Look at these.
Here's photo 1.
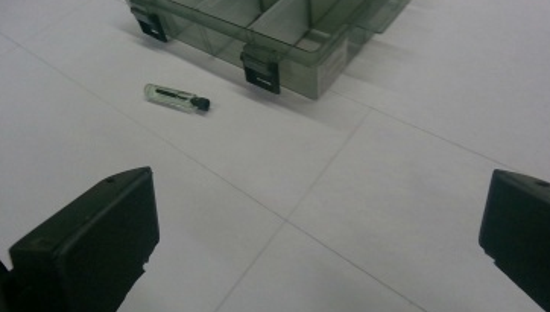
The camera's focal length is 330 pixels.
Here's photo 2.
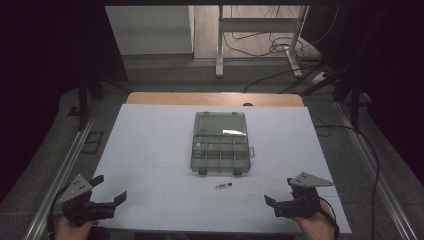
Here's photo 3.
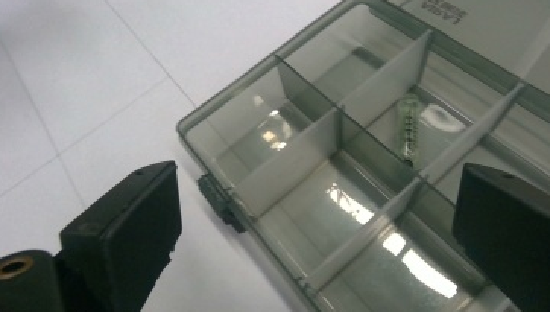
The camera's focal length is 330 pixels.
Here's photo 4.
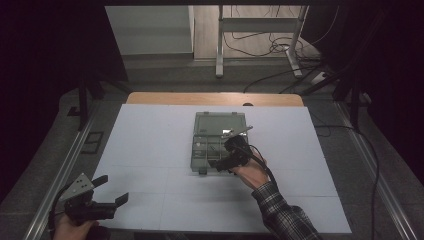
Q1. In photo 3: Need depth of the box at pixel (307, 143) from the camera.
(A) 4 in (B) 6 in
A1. (B)

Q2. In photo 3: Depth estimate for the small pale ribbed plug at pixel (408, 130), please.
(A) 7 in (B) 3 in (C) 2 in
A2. (A)

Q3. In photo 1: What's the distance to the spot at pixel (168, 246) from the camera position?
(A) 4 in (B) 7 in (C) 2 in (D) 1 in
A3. (B)

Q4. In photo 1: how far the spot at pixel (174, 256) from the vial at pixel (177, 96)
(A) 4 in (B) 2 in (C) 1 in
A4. (A)

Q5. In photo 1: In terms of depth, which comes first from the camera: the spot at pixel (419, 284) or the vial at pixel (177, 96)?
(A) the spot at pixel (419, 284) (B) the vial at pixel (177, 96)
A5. (A)

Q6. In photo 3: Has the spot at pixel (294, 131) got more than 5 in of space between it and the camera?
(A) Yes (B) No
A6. (A)

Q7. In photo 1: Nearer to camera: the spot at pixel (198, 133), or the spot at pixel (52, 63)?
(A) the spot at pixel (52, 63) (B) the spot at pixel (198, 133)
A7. (B)

